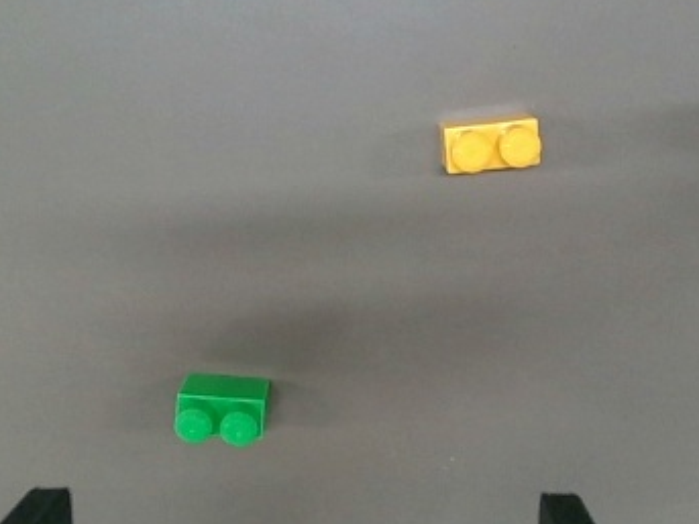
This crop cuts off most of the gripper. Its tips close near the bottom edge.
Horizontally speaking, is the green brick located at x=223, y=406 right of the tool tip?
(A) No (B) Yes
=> (A)
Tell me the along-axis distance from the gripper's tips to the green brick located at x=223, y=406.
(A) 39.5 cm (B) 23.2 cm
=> (A)
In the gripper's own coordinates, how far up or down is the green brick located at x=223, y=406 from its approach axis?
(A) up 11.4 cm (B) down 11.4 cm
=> (B)
